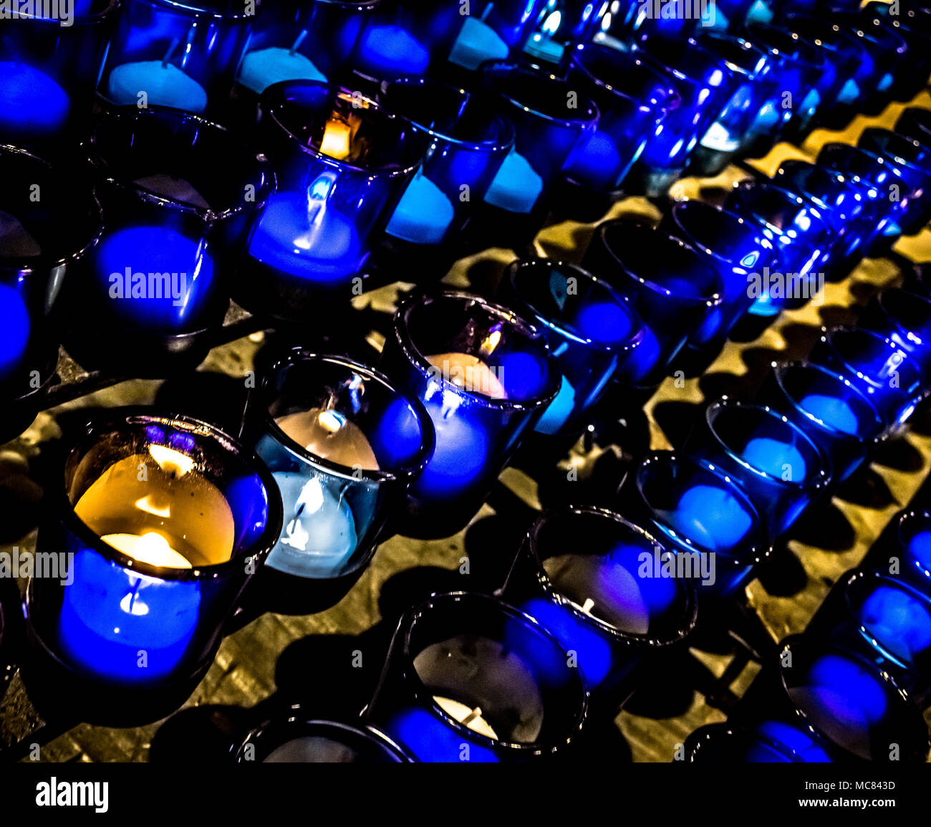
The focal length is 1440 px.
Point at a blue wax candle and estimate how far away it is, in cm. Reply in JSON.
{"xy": [124, 621], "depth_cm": 37.4}
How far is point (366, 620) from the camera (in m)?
0.483
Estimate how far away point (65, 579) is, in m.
0.371
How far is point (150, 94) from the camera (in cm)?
50.3
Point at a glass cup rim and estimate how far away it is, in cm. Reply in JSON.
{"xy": [204, 431], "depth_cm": 40.8}
